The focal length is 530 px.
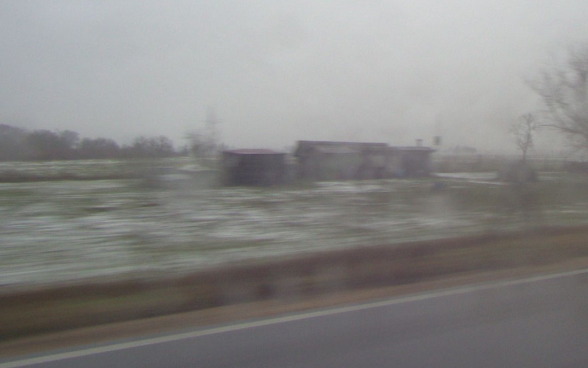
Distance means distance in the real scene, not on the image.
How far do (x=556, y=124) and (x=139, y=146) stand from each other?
2727 centimetres

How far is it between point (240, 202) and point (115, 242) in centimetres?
958

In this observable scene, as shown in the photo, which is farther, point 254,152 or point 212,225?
point 254,152

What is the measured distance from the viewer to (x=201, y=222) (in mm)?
17107

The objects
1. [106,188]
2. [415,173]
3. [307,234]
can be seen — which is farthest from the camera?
[415,173]

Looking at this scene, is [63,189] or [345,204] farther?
[63,189]

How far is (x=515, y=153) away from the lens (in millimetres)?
11705

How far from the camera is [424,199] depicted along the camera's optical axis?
24.3 m

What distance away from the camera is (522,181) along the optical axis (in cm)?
1181

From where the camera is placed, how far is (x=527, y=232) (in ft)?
38.4

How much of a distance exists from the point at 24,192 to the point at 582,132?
1324 inches

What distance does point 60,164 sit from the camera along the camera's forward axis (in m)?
43.2

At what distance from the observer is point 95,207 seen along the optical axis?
73.0 feet

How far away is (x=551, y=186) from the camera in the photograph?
2970cm

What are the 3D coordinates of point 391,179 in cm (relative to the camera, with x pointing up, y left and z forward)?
(30, -705, 3738)

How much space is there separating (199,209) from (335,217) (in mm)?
6061

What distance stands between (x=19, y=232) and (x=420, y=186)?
21745 millimetres

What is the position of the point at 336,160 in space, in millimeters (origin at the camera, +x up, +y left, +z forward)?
(1799, -3478, 42174)

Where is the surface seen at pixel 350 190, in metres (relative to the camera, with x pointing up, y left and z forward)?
(-0.36, -3.16, 29.39)

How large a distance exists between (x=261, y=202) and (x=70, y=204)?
7669 mm

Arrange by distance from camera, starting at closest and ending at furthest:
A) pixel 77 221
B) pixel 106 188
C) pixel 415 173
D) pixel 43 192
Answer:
pixel 77 221
pixel 43 192
pixel 106 188
pixel 415 173

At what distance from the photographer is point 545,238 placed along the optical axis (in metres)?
10.5

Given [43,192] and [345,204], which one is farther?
[43,192]
